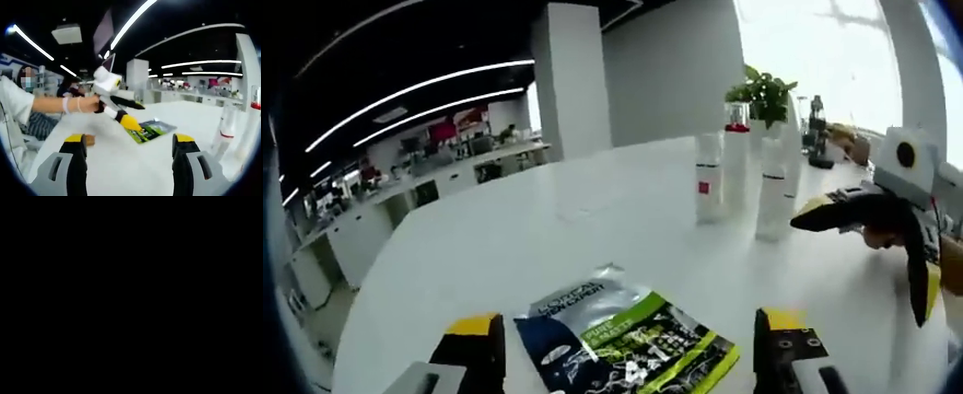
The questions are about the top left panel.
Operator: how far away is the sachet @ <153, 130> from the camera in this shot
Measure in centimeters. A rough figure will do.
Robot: 27
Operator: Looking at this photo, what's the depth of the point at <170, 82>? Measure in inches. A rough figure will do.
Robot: 197
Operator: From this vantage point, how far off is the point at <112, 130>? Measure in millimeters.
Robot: 270
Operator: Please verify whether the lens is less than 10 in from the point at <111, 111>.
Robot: yes
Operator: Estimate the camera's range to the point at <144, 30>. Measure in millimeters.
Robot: 2325
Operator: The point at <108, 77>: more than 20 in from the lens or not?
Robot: no
